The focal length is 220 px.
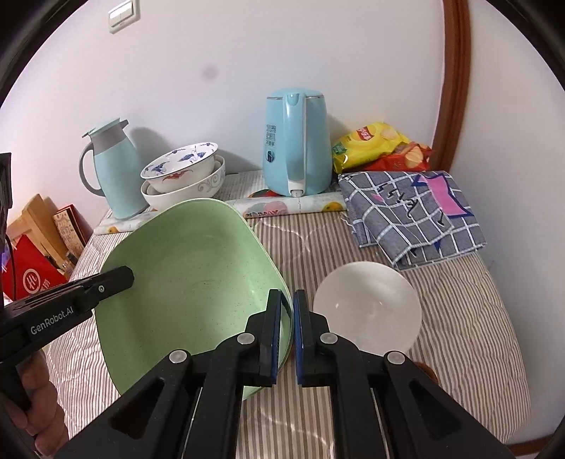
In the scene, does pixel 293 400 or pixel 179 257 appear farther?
pixel 293 400

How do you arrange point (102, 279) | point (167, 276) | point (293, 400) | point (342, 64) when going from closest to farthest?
point (102, 279) → point (167, 276) → point (293, 400) → point (342, 64)

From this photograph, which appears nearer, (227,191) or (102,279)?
(102,279)

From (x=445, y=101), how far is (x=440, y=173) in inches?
9.65

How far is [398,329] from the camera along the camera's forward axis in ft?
0.687

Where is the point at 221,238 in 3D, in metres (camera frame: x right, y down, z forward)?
(-0.050, -0.001, 0.162)

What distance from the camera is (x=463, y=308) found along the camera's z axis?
0.797ft

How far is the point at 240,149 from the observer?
500 mm

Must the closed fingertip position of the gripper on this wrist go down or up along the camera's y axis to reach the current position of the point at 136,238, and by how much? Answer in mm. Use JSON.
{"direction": "up", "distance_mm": 38}

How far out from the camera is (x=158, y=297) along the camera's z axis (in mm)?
155

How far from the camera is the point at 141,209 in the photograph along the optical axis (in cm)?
44.7

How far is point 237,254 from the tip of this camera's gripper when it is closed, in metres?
0.054

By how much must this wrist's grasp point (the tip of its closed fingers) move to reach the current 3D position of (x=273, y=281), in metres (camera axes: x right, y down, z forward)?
(-0.010, -0.011, 0.004)

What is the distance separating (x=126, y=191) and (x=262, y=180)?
1.090 feet

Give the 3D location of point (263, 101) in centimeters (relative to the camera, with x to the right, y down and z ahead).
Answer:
(-5.3, -31.6, 42.0)

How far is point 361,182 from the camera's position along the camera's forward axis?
348 millimetres

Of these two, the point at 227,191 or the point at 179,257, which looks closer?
the point at 179,257

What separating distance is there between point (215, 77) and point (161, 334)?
1.619 ft

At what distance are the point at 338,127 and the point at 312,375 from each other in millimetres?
534

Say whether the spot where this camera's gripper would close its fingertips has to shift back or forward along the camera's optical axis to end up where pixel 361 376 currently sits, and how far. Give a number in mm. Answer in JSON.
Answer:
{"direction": "back", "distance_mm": 74}

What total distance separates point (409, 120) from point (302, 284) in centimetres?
51.6

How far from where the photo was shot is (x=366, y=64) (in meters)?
0.354

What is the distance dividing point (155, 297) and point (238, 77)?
46.1 centimetres

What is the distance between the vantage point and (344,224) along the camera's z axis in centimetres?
37.9

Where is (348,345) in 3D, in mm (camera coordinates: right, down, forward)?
(23, 38, 71)

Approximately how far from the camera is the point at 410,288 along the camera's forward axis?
0.220 metres

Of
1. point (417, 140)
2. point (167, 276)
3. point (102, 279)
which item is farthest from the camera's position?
point (417, 140)
